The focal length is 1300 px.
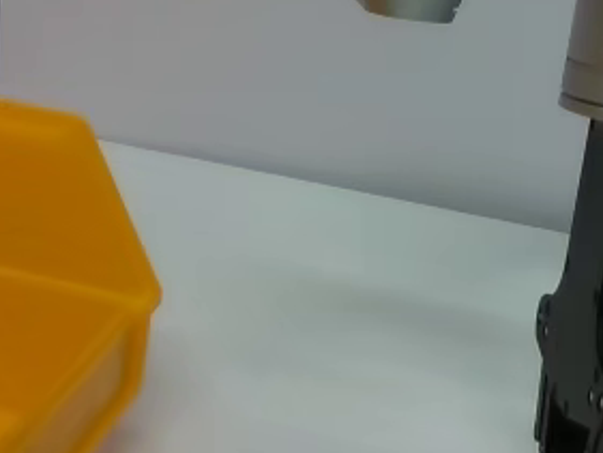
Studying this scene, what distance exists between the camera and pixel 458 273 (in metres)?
0.697

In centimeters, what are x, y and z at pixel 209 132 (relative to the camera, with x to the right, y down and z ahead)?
(-5.7, -5.9, 81.4)

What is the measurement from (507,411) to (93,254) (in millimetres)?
198

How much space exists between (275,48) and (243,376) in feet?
0.956

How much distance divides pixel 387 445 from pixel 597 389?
145 mm

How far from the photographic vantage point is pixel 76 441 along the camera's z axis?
1.384 feet

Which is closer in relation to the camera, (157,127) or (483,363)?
(483,363)

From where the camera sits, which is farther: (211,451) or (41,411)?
(211,451)

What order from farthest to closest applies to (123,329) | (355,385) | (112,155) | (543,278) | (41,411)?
(112,155) > (543,278) > (355,385) > (123,329) > (41,411)

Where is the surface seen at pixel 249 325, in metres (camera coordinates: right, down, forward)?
(-0.024, 0.046, 0.603)

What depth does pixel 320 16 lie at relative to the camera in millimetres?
778

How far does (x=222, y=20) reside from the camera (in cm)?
78.8

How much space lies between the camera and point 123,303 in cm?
46.3

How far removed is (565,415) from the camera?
0.415 metres

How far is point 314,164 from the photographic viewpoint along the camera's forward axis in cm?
81.1

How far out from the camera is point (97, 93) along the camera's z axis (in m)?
0.815

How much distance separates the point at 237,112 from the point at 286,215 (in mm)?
96

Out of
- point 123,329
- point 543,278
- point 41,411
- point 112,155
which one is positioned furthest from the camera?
point 112,155

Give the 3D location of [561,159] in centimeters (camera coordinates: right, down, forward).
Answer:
(15.6, -4.0, 78.6)

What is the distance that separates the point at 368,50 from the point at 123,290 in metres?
0.354

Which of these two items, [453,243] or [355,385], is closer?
[355,385]

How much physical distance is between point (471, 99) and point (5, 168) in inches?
15.19

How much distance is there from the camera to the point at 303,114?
801 mm
